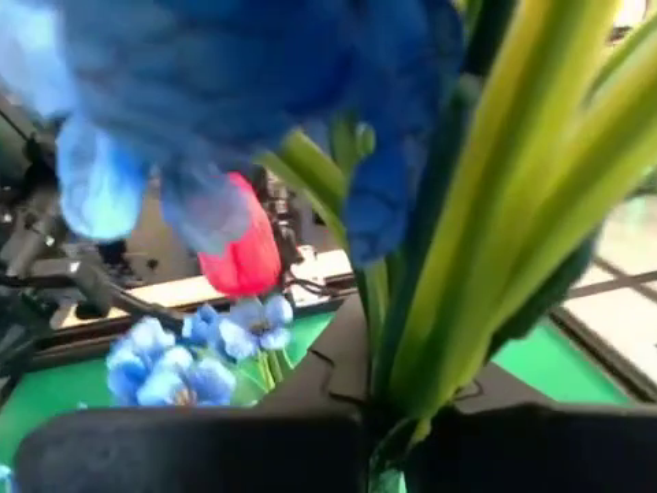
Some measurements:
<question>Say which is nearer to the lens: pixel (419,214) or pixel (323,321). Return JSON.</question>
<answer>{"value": "pixel (419,214)"}</answer>
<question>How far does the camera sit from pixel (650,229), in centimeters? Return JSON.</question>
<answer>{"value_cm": 263.6}</answer>
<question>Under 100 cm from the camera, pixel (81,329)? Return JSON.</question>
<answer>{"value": true}</answer>
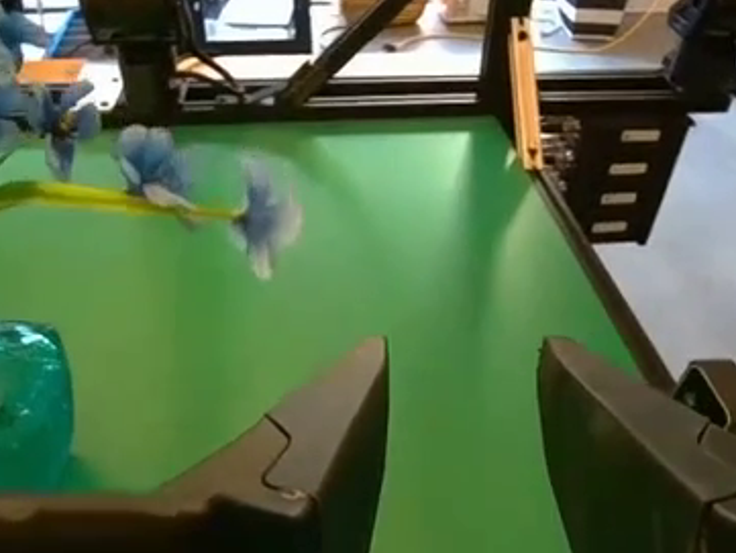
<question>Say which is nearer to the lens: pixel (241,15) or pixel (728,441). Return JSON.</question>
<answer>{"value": "pixel (728,441)"}</answer>
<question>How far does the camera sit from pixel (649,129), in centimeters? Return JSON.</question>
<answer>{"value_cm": 74.0}</answer>
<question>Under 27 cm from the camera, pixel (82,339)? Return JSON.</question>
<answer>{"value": false}</answer>
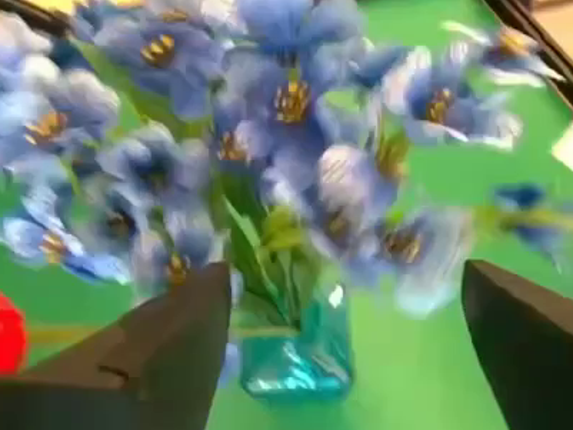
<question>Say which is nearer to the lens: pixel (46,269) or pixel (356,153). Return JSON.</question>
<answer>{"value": "pixel (356,153)"}</answer>
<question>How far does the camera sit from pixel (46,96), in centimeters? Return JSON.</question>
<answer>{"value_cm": 16.2}</answer>
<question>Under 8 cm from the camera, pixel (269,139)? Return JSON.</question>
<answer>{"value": false}</answer>
